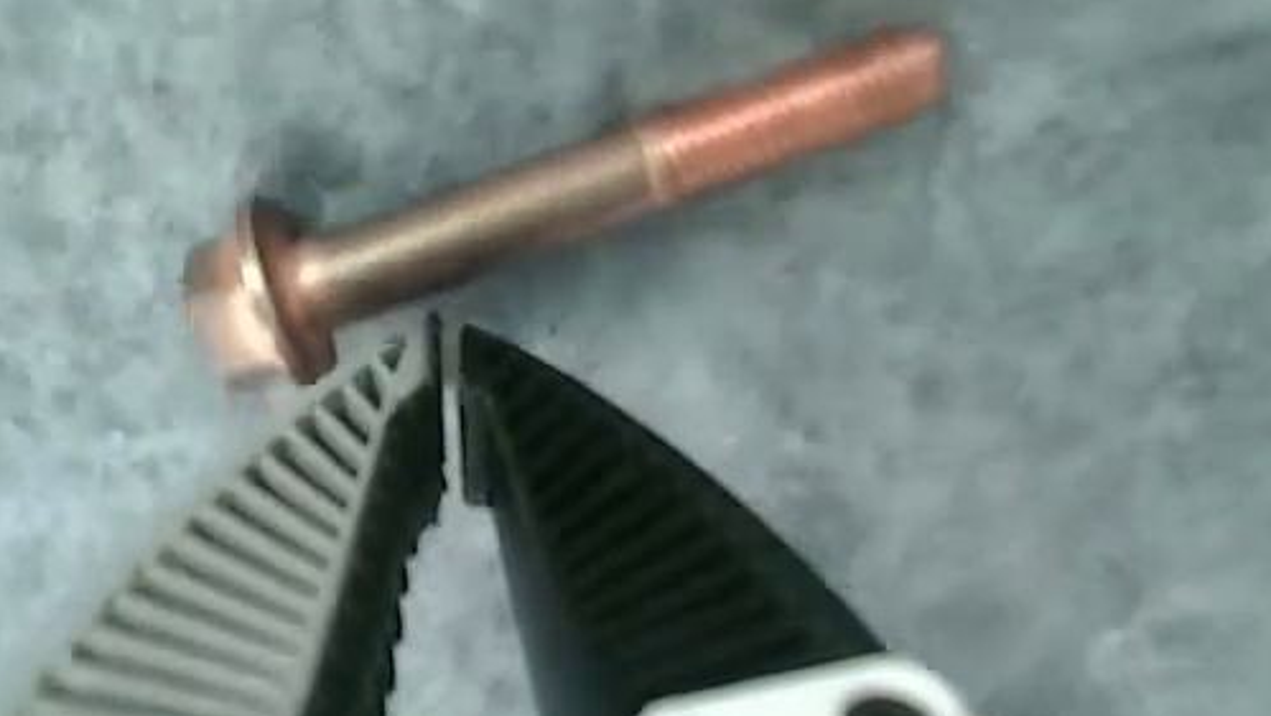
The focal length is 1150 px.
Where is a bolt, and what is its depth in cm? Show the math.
Location: (564, 202)
Endpoints: (197, 328), (815, 57)
Size in the image = √((815 − 197)² + (328 − 57)²) = 675 px
Actual size ≈ 7.1 cm
Distance from the camera = focal length × actual size ÷ size in the image = 1150 × 7.1 ÷ 675 = 12.1 cm
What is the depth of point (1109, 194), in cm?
12.3
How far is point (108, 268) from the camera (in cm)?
13.0
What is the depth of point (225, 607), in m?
0.09
